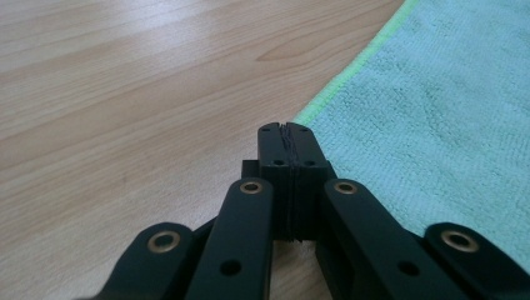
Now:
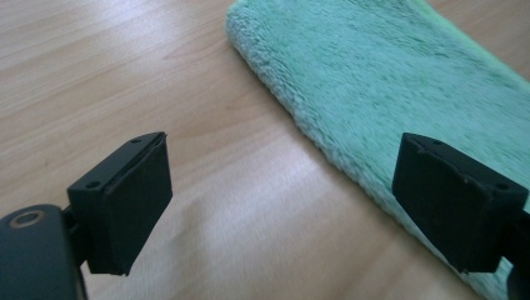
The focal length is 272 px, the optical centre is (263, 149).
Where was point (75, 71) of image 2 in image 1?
[154, 64]
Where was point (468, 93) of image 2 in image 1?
out of view
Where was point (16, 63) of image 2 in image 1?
[86, 47]
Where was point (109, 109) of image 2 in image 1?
[197, 115]
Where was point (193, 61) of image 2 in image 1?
[290, 67]
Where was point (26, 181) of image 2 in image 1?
[101, 201]
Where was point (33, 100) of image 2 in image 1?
[105, 95]
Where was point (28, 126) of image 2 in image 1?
[100, 128]
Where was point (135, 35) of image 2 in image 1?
[221, 28]
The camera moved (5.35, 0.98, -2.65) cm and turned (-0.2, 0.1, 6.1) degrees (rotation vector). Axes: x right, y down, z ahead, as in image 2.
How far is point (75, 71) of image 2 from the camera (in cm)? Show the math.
In image 1: (154, 64)
Lens distortion: small
Corrected for the turn = (154, 64) rotated by (0.2, -0.1, -6.1) degrees = (145, 75)
Parallax in x = 145 - 75 = 70 px
Pixels from centre = 145 - 263 = -118 px
Depth = (focal length · move right - pixels from centre · move ahead) / parallax = (272 · 5.35 - (-118) · (-2.65)) / 70 = (1455.2 - 312.7) / 70 = 1142.5 / 70 = 16.3 cm
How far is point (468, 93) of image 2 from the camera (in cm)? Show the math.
In image 1: out of view, so can't triangulate
Depth ≈ 16.8 cm
